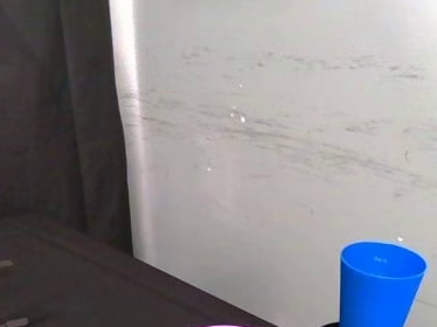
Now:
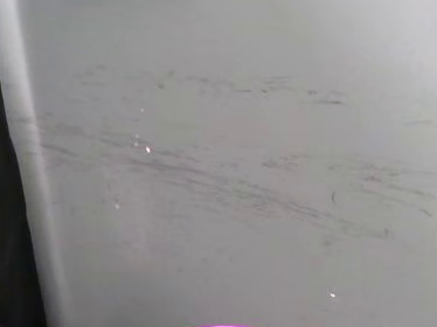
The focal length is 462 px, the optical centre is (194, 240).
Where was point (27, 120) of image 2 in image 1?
[131, 96]
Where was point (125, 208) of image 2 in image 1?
[217, 171]
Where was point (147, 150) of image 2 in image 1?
[242, 119]
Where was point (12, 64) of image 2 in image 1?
[123, 48]
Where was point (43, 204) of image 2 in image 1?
[139, 170]
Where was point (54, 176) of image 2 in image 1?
[152, 145]
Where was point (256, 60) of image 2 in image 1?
[346, 42]
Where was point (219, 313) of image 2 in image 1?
[296, 260]
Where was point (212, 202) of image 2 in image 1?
[297, 163]
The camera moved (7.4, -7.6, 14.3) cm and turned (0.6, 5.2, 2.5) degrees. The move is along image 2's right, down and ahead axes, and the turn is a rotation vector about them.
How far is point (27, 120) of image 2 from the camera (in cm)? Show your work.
Same point in image 1: (131, 96)
Lens distortion: small
Without the rotation = (131, 96) rotated by (-0.6, -5.2, -2.5) degrees = (82, 103)
Parallax in x = 82 - 27 = 55 px
Pixels from centre = 82 - 194 = -112 px
Depth = (focal length × move right - pixels from centre × move ahead) / parallax = (462 × 7.4 - (-112) × 14.3) / 55 = (3418.8 - (-1601.6)) / 55 = 5020.4 / 55 = 91.3 cm
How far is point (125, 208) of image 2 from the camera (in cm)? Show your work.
Same point in image 1: (217, 171)
Lens distortion: small
Without the rotation = (217, 171) rotated by (-0.6, -5.2, -2.5) degrees = (172, 176)
Parallax in x = 172 - 125 = 47 px
Pixels from centre = 172 - 194 = -22 px
Depth = (focal length × move right - pixels from centre × move ahead) / parallax = (462 × 7.4 - (-22) × 14.3) / 47 = (3418.8 - (-314.6)) / 47 = 3733.4 / 47 = 79.4 cm
